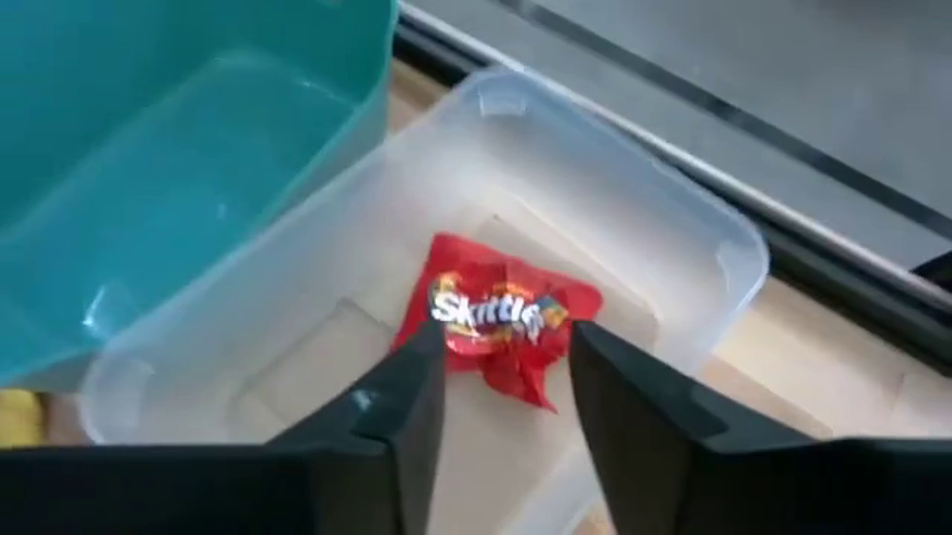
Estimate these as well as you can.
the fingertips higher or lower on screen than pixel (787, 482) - higher
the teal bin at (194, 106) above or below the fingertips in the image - above
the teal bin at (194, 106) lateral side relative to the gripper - left
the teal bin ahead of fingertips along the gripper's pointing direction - 7 inches
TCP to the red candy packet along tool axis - 3 inches
